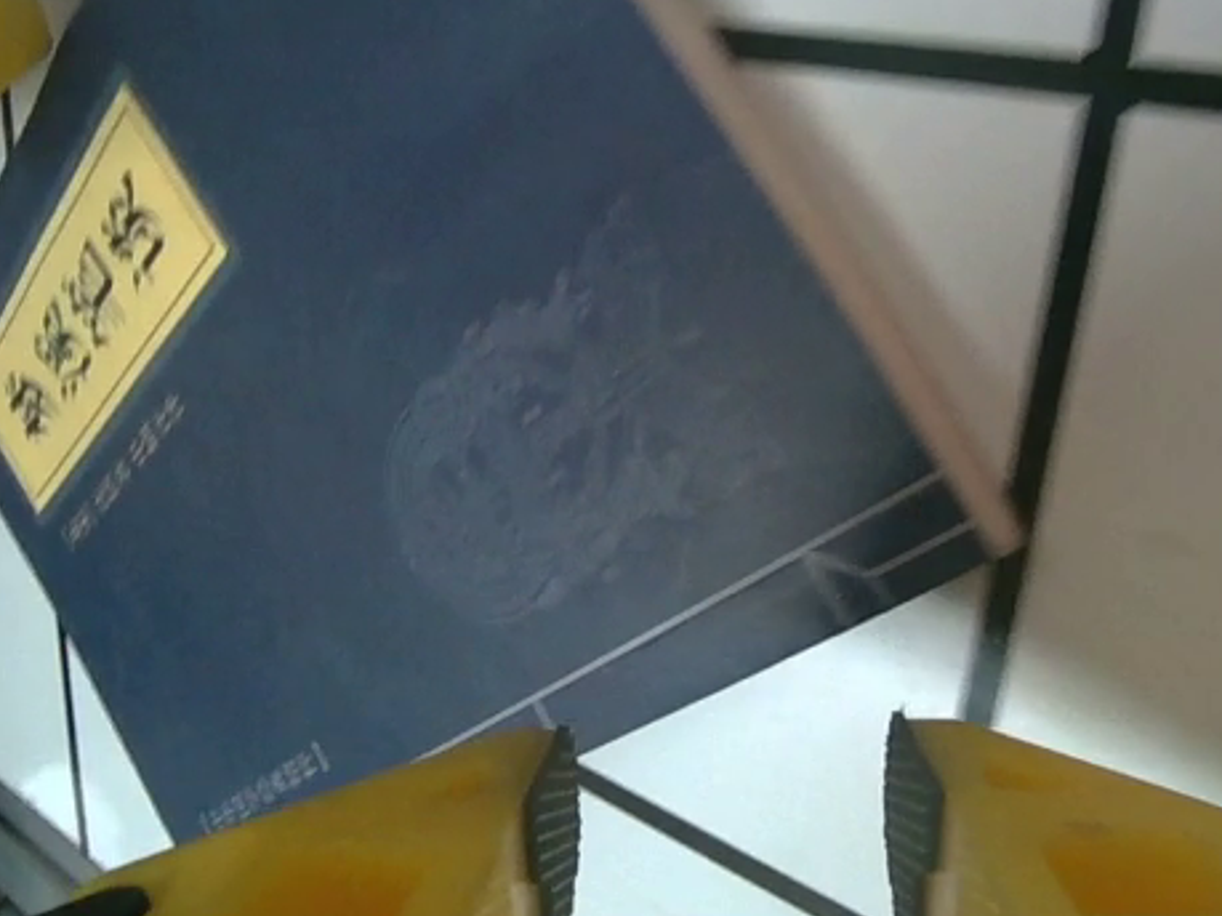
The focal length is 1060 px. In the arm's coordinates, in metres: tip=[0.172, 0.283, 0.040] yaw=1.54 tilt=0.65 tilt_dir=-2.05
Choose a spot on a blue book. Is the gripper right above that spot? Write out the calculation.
Blue book: at (445, 272)
Where the gripper would land: (879, 653)
Error right in the picture ~ -0.055 m
Error up in the picture ~ 0.041 m
Picture right, in the arm's axes = (cos(yaw), sin(yaw)) = (cos(1.54), sin(1.54)) = (0.031, 1.000)
Picture up, in the arm's axes = (-sin(yaw), cos(yaw)) = (-1.000, 0.031)
Move = error right * picture right + error up * picture up = -0.055 * (0.031, 1.000) + 0.041 * (-1.000, 0.031) = (-0.043, -0.054) m
Goal = tip + move = (0.172, 0.283) + (-0.043, -0.054) = (0.129, 0.229) m
Length of the move = sqrt((-0.043)**2 + (-0.054)**2) = 0.069 m
Lined up (within 0.02 m)? 0.069 >= 0.02, so no
